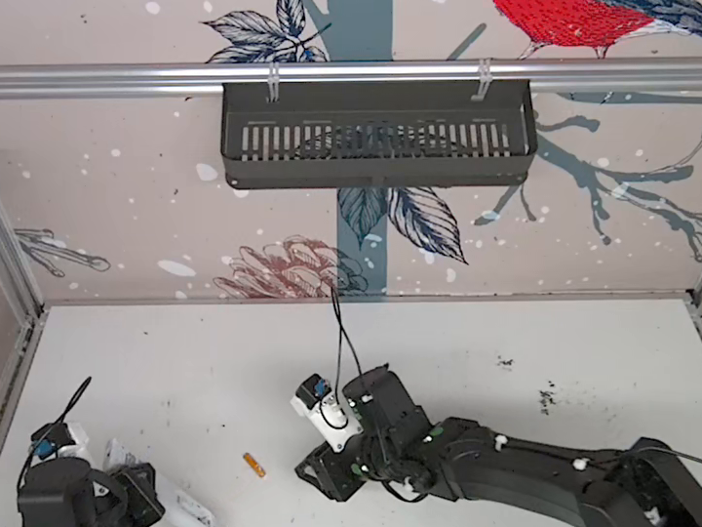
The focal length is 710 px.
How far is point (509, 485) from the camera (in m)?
0.64
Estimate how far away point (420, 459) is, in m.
0.72
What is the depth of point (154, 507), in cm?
74.0
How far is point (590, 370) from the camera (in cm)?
114.2
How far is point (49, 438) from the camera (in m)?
0.74
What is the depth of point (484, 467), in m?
0.66
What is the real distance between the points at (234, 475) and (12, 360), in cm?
50.6
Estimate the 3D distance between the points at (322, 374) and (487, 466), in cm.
28.0
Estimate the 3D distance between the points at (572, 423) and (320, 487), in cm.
43.9
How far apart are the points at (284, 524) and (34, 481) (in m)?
0.42
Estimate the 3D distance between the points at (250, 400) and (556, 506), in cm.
65.7
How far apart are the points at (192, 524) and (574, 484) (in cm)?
48.9
